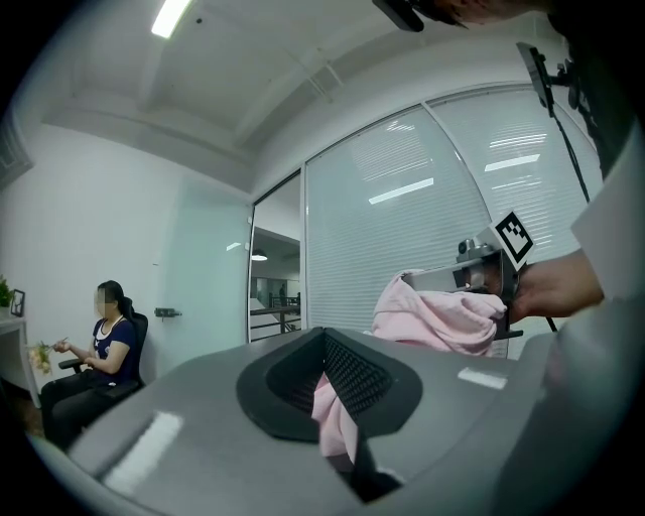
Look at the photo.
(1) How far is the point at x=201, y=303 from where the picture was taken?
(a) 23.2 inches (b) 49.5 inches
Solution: b
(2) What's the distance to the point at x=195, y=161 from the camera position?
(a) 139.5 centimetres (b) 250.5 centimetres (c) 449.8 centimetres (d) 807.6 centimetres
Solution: a
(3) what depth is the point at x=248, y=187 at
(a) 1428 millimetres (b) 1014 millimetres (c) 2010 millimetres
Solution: c
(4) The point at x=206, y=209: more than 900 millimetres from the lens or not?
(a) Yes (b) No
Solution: a
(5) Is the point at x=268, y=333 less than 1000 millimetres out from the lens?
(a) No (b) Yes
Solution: a
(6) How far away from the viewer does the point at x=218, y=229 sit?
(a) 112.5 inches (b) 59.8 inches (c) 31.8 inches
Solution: b
